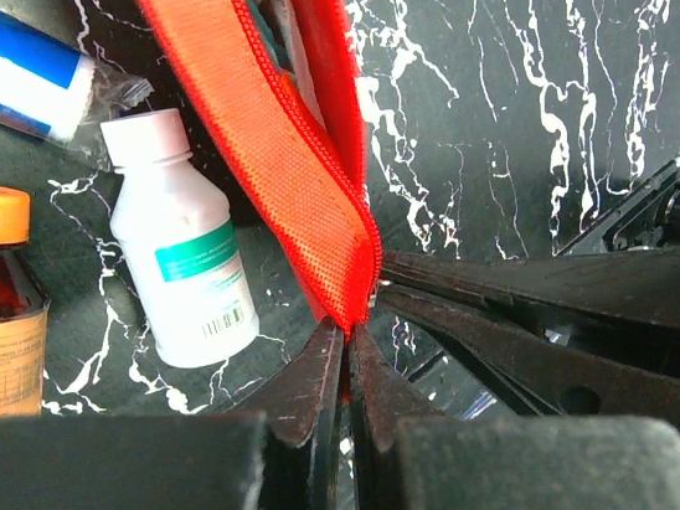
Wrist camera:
Prompt: Between the spot at pixel (614,134) and the spot at pixel (343,58), which is at greater depth?
Response: The spot at pixel (614,134).

Prompt: Where along the depth axis is the spot at pixel (385,293), counting from the camera? [meters] A rough figure will do.
Response: 0.15 m.

Prompt: Looking at this photo, what's the depth of the spot at pixel (58,39)? [meters] A rough figure will do.
Response: 0.18 m.

Prompt: The spot at pixel (643,294) and the spot at pixel (86,286): distance? [meters] A rough figure will do.
Response: 0.20 m.

Prompt: Calculate the distance from the spot at pixel (524,220) to the spot at pixel (343,58). [meters] A rough figure will do.
Response: 0.26 m.

Prompt: I want to know how far the spot at pixel (58,39) is from the spot at pixel (385,293). [meters] A rough figure will do.
Response: 0.15 m.

Prompt: Of the spot at pixel (86,286) and the spot at pixel (643,294), which one is farther from the camera?
Response: The spot at pixel (86,286).

Prompt: If I'm looking through this camera, how far away is the spot at pixel (524,220)? [meters] A rough figure will do.
Response: 0.36 m.

